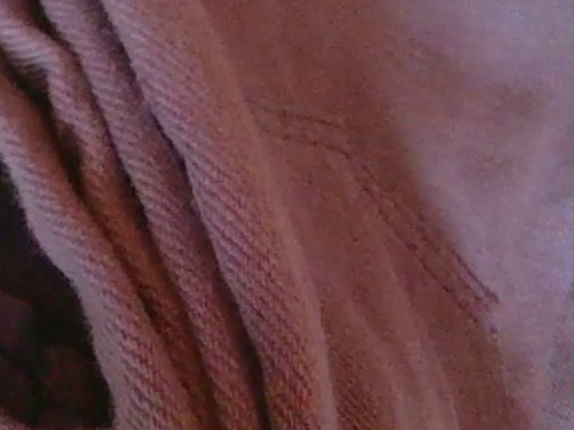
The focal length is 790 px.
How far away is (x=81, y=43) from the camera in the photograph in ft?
0.321

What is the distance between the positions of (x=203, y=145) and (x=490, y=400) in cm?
14.4

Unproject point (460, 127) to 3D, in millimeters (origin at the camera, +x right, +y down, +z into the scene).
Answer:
(47, -24, 219)

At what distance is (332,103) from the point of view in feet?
0.655

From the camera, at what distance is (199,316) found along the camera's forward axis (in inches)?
3.30

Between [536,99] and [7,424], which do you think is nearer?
[7,424]

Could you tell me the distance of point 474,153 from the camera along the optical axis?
0.718 feet

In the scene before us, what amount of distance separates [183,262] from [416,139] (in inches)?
5.39

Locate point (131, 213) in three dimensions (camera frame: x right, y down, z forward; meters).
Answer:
(-0.018, 0.000, 0.090)

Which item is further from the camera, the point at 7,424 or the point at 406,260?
the point at 406,260

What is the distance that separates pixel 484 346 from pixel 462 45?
0.083 m

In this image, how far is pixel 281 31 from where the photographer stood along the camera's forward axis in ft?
0.645

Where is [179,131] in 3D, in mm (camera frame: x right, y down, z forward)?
(-12, -9, 88)

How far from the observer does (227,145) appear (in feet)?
0.288

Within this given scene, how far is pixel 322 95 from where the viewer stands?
0.199 m

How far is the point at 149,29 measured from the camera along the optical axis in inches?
3.67

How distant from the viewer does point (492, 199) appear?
21.8 cm

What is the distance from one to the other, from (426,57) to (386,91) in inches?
0.71

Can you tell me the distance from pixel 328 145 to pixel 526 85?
0.066 metres

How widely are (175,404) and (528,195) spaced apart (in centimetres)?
16.5
